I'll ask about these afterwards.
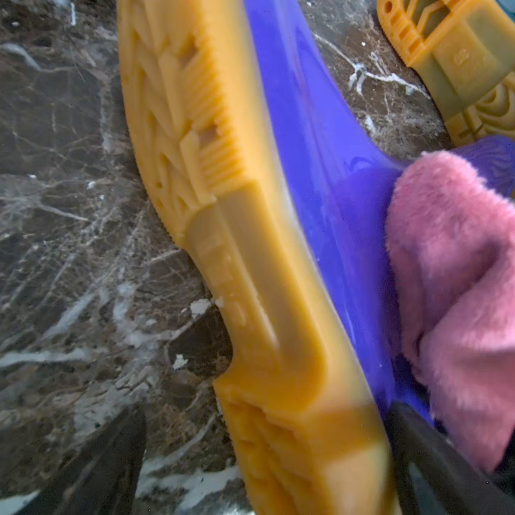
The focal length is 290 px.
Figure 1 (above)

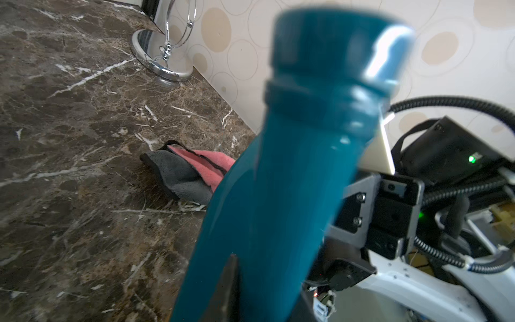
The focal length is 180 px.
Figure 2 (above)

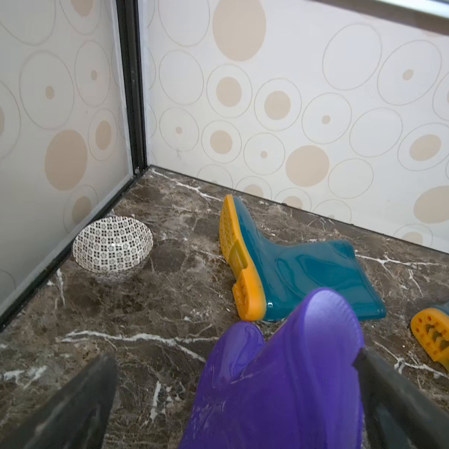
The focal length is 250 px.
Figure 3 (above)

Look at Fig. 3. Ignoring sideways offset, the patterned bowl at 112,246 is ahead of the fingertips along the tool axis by 290 millimeters.
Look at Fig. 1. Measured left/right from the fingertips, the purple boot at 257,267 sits 2 millimeters left.
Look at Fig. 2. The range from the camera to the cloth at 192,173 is 317 millimeters.
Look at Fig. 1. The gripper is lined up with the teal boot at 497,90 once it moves 185 millimeters right and 96 millimeters up.
